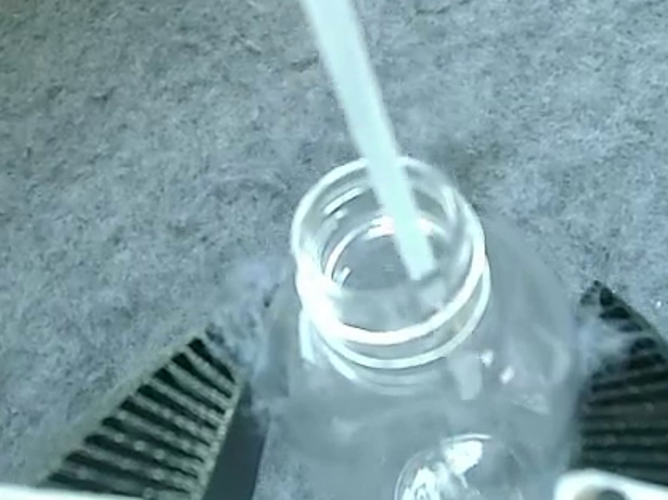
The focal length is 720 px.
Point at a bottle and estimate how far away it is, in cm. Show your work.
Location: (426, 394)
Opposite edges: (271, 337), (577, 385)
Apparent size = sqrt((577 - 271)^2 + (385 - 337)^2) = 310 px
Physical size: about 4.6 cm
Distance from the camera = focal length * physical size / apparent size = 720 * 4.6 / 310 = 10.7 cm
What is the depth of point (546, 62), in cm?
26.7
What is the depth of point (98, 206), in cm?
27.7
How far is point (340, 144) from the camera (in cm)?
26.7
